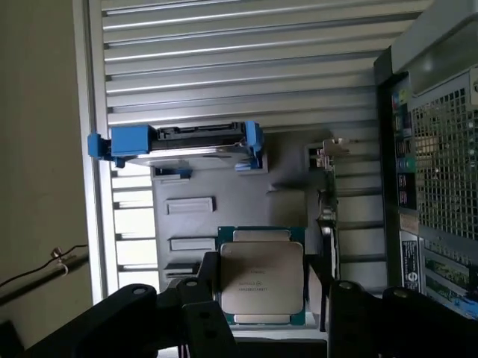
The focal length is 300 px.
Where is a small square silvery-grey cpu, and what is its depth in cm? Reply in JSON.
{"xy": [261, 272], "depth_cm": 13.6}
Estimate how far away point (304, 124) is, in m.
0.345
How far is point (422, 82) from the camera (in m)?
0.259
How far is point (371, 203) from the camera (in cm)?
34.0
